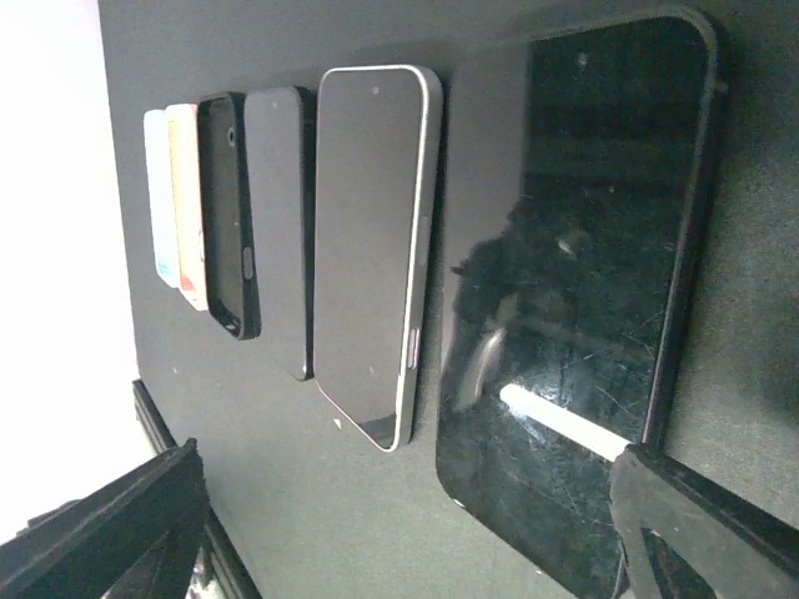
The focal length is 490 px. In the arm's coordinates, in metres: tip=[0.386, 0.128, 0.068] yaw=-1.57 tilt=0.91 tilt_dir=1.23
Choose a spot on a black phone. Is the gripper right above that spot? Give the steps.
Black phone: at (583, 142)
Spot straight below the gripper: (579, 396)
Gap right in the image: about -0.002 m
Gap up in the image: about 0.066 m
Image right, in the arm's axes = (cos(yaw), sin(yaw)) = (cos(-1.57), sin(-1.57)) = (0.001, -1.000)
Image up, in the arm's axes = (-sin(yaw), cos(yaw)) = (1.000, 0.001)
Move = gap right * image right + gap up * image up = -0.002 * (0.001, -1.000) + 0.066 * (1.000, 0.001) = (0.066, 0.002) m
New position = tip + move = (0.386, 0.128) + (0.066, 0.002) = (0.452, 0.130) m
Distance to move = sqrt(0.066^2 + 0.002^2) = 0.066 m
Lined up (within 0.02 m)? 0.066 >= 0.02, so no
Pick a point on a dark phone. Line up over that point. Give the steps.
Dark phone: at (279, 125)
Spot straight below the gripper: (579, 396)
Gap right in the image: about -0.161 m
Gap up in the image: about 0.091 m
Image right, in the arm's axes = (cos(yaw), sin(yaw)) = (cos(-1.57), sin(-1.57)) = (0.001, -1.000)
Image up, in the arm's axes = (-sin(yaw), cos(yaw)) = (1.000, 0.001)
Move = gap right * image right + gap up * image up = -0.161 * (0.001, -1.000) + 0.091 * (1.000, 0.001) = (0.091, 0.161) m
New position = tip + move = (0.386, 0.128) + (0.091, 0.161) = (0.477, 0.289) m
Distance to move = sqrt(0.091^2 + 0.161^2) = 0.185 m
Already lined up (within 0.02 m)? 0.185 >= 0.02, so no
